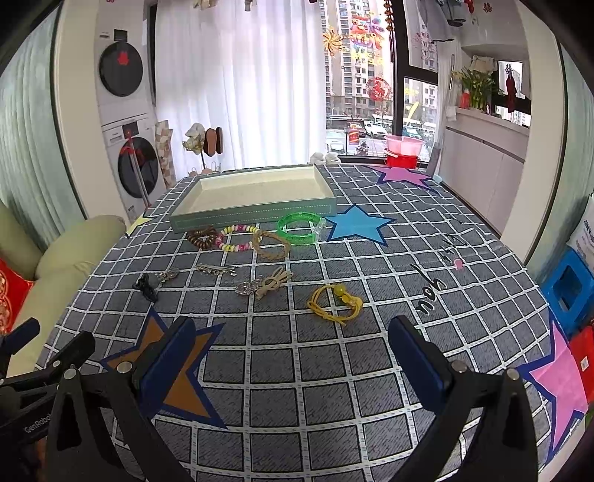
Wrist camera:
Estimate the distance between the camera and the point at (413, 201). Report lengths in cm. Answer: approx. 42.0 centimeters
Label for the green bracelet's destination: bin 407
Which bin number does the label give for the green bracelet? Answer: The label says the green bracelet goes in bin 407.
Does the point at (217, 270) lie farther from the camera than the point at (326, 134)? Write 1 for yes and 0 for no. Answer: 0
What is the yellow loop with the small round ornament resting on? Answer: The checkered tablecloth
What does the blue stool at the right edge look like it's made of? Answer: Plastic
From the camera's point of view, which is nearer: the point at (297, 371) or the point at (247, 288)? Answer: the point at (297, 371)
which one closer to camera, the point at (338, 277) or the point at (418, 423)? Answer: the point at (418, 423)
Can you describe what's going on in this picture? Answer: Robot grippers reach over a table with a dark checkered cover, where colourful bands, small accessories and a shallow tray are laid out in a room with stacked laundry machines and a large window.
